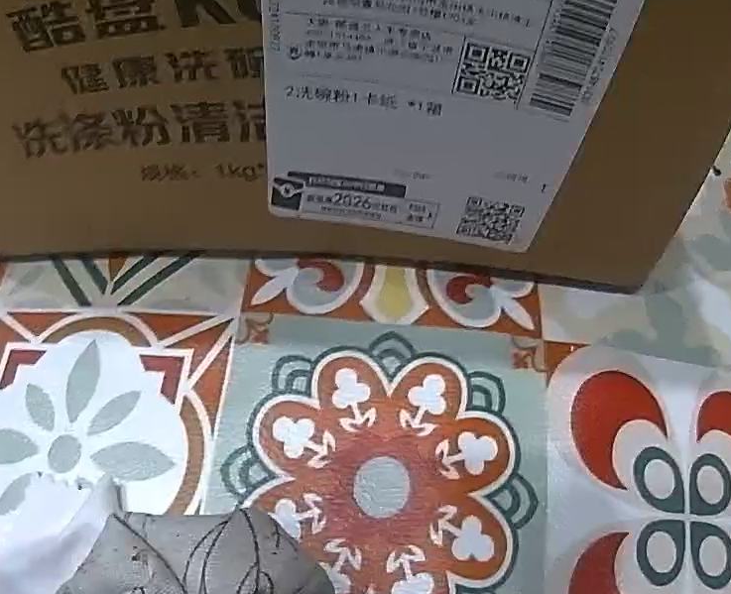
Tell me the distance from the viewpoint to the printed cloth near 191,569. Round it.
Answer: Maybe 0.11 metres.
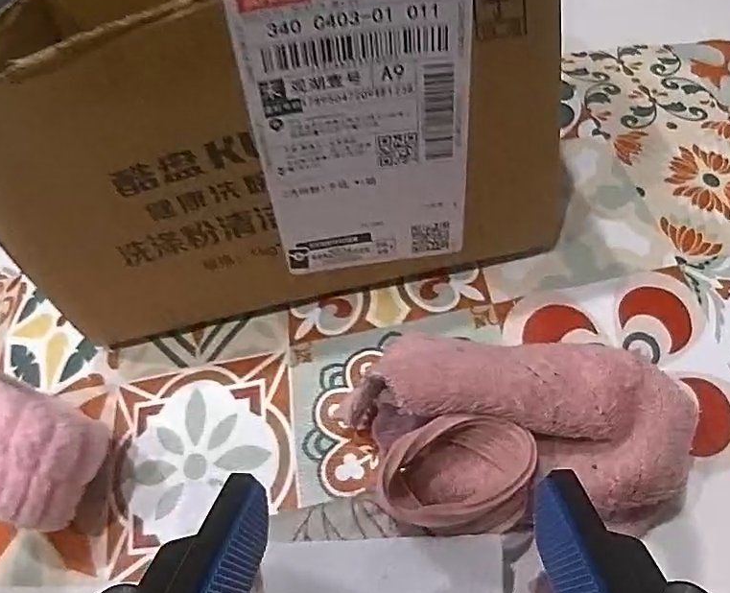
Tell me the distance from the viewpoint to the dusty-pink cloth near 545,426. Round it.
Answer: Maybe 0.18 metres.
